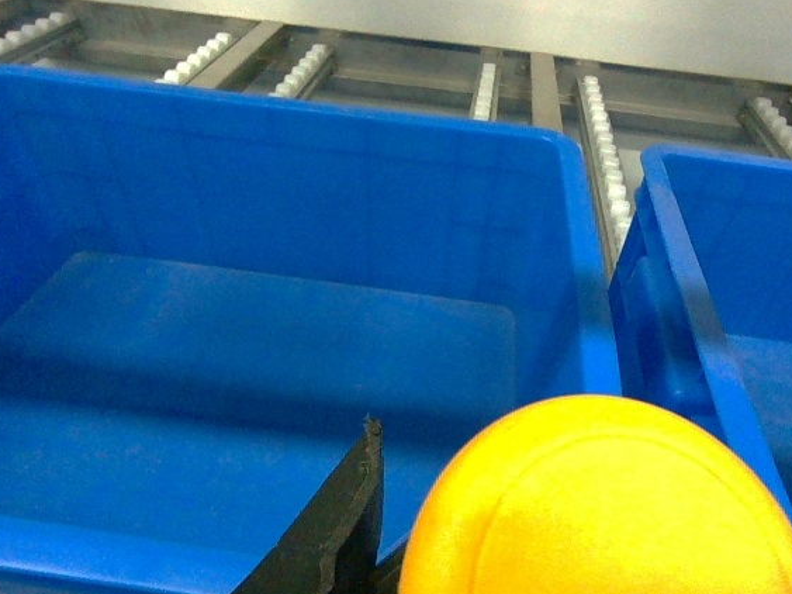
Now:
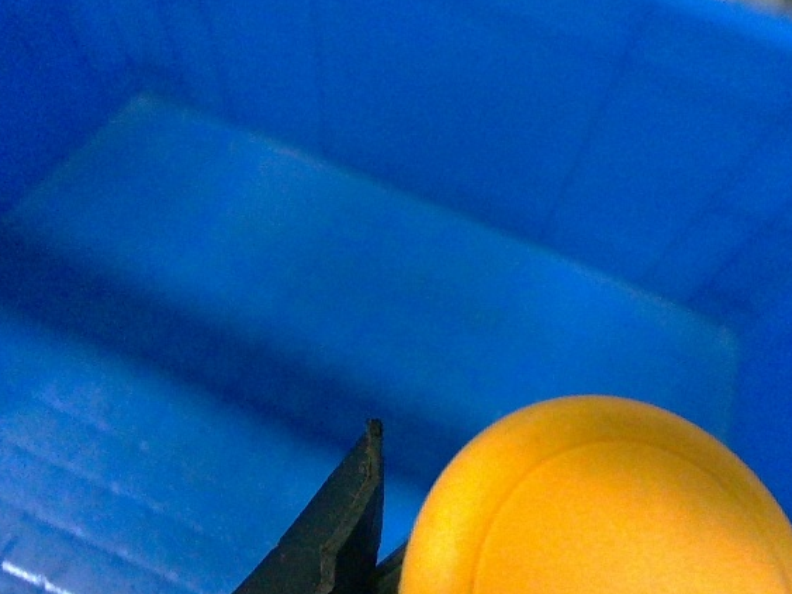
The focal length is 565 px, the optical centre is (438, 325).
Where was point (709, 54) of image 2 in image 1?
[407, 140]
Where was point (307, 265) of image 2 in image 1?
[213, 328]
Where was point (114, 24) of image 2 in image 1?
[57, 208]
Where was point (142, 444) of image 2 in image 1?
[110, 453]
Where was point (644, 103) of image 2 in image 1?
[388, 174]
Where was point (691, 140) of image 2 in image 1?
[421, 188]
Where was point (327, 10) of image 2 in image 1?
[197, 167]
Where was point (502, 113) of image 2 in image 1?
[316, 201]
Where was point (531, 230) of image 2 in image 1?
[361, 275]
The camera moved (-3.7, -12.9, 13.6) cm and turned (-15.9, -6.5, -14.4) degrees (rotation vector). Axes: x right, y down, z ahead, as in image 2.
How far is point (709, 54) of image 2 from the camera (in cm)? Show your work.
Match in image 1: (407, 140)
Lens distortion: small
Without the rotation = (407, 140) rotated by (15.9, 6.5, 14.4) degrees = (547, -50)
Shift in x = 547 − 709 = -162 px
Pixels from centre = 547 − 438 = 109 px
Depth = (focal length × move right − pixels from centre × move ahead) / shift = (565 × (-3.7) − 109 × 13.6) / (-162) = (-2090.5 − 1482.4) / (-162) = -3572.9 / (-162) = 22.1 cm
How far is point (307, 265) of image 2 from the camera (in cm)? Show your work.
Match in image 1: (213, 328)
Lens distortion: small
Without the rotation = (213, 328) rotated by (15.9, 6.5, 14.4) degrees = (301, 122)
Shift in y = 122 − 265 = -143 px
Pixels from centre = 122 − 325 = -203 px
Depth = (focal length × move down − pixels from centre × move ahead) / shift = (565 × (-12.9) − (-203) × 13.6) / (-143) = (-7288.5 − (-2760.8)) / (-143) = -4527.7 / (-143) = 31.7 cm
